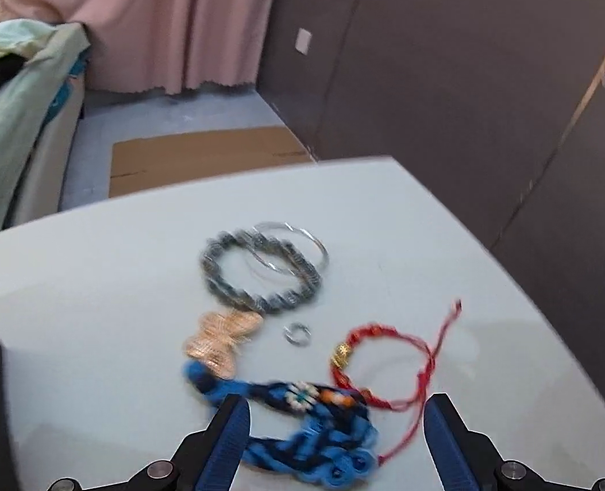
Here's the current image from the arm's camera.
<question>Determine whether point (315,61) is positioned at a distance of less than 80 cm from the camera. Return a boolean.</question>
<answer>false</answer>
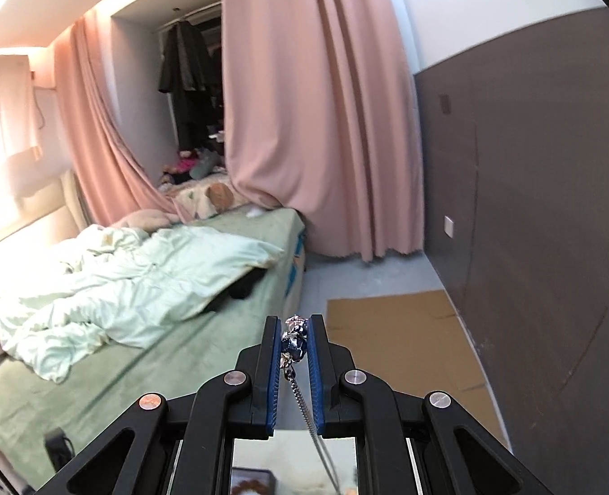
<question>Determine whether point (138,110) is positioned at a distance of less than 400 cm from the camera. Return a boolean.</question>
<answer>true</answer>
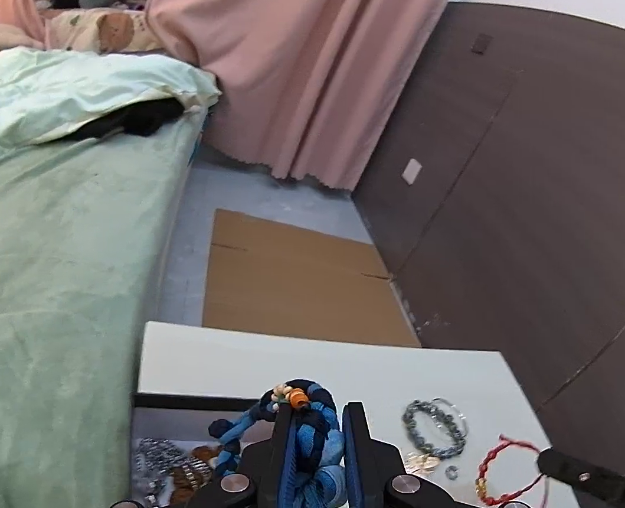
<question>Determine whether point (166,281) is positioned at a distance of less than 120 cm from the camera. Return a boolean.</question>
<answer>true</answer>
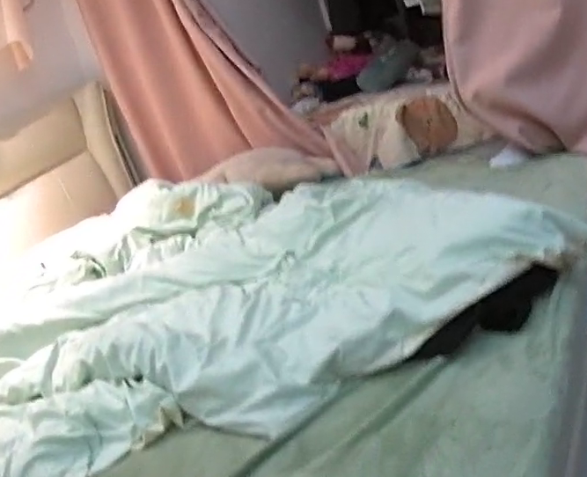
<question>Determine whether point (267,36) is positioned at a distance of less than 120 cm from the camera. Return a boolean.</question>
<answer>false</answer>
